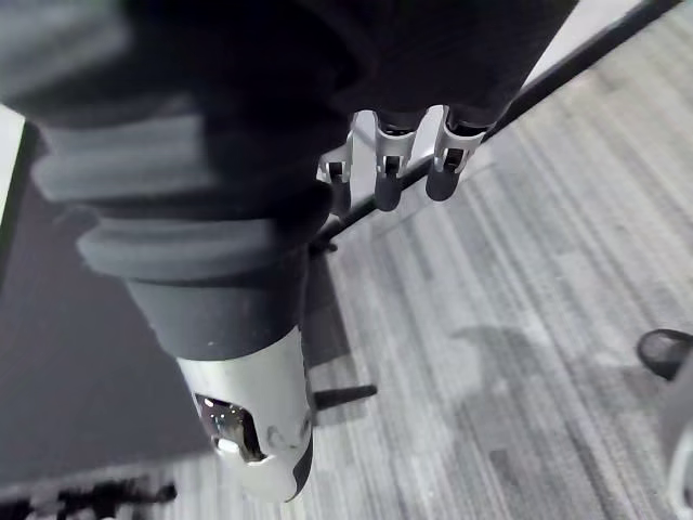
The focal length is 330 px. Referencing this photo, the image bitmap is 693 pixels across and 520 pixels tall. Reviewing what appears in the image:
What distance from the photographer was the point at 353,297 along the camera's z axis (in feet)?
2.752

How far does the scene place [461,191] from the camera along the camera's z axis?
71.9 cm

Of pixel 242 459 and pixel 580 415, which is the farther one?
pixel 580 415

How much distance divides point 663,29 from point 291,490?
88.6 centimetres

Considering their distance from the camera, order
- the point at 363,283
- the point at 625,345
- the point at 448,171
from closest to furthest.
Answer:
the point at 448,171
the point at 625,345
the point at 363,283

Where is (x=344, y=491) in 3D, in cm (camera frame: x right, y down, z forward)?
(1.4, 48.7, 72.6)

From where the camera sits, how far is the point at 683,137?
1.674 ft

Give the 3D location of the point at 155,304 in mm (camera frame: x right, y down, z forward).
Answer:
(-35, 6, 62)

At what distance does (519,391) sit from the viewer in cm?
57.1

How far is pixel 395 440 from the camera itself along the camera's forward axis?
683 millimetres

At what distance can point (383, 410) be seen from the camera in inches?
28.24

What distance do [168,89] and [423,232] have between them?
0.754 metres

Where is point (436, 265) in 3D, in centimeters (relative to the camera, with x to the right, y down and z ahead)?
(21.6, -1.4, 71.8)

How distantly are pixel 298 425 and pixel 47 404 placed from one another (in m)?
0.314

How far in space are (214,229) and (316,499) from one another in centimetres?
89.1

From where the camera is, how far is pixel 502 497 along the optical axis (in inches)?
21.56

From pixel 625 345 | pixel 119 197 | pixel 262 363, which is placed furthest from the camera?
pixel 625 345

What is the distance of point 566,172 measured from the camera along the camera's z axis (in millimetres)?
602

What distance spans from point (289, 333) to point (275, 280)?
0.060 ft

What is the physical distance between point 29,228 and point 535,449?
0.754m

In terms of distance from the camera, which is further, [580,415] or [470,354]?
[470,354]

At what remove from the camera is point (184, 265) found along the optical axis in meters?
0.055

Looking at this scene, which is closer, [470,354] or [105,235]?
[105,235]
